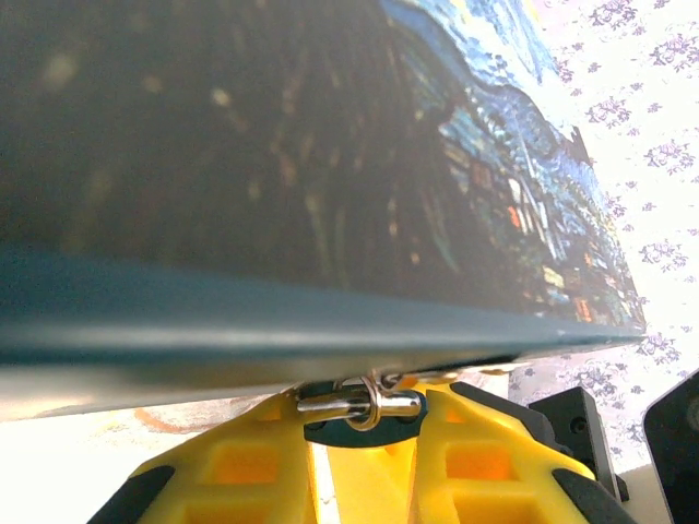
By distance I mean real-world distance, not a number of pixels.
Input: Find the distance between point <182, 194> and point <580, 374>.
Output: It's about 23.6 in.
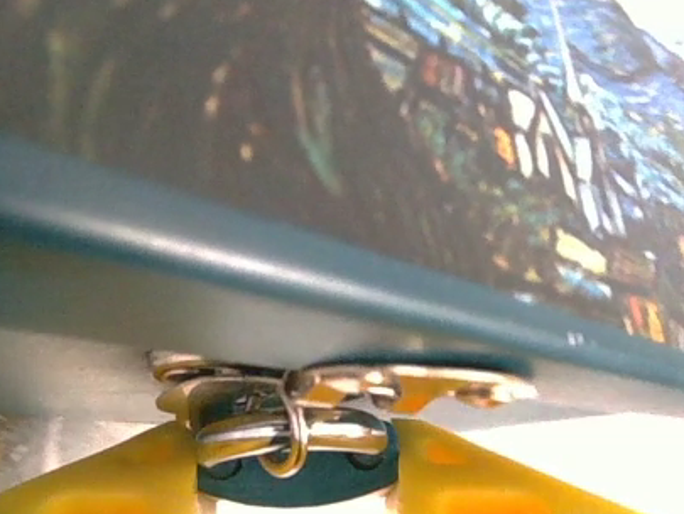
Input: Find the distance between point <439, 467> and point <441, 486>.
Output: It's about 0.2 in.
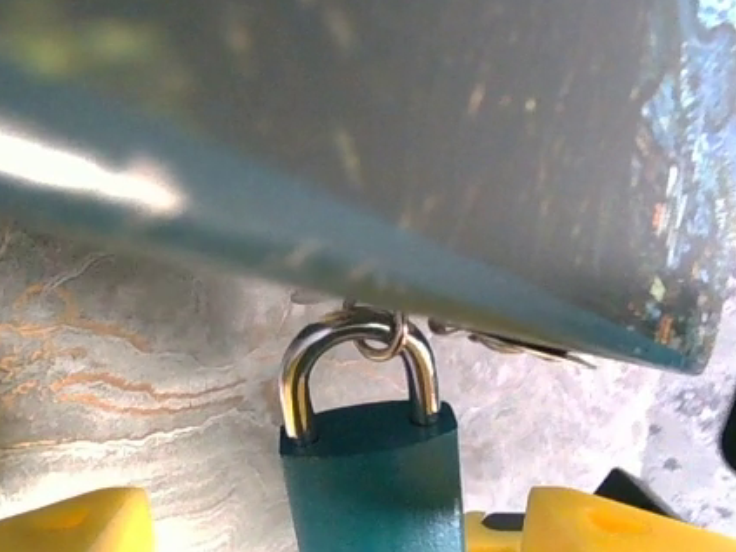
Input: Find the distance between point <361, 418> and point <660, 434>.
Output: It's about 22.1 in.
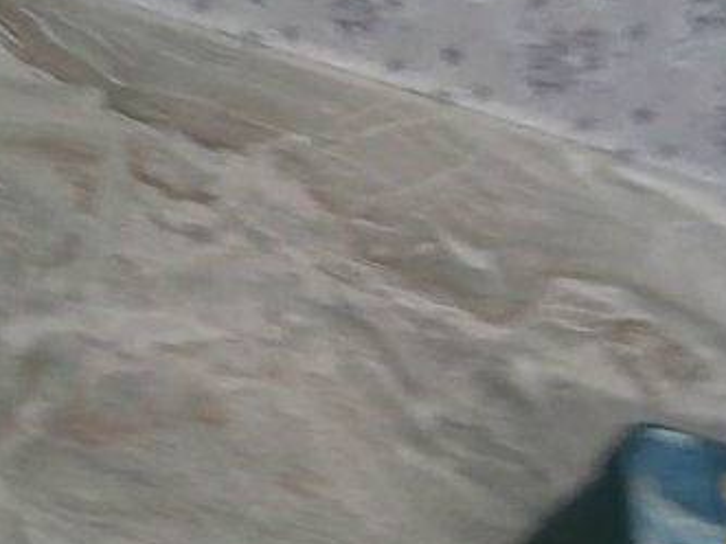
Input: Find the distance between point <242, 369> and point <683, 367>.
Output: It's about 8.0 in.
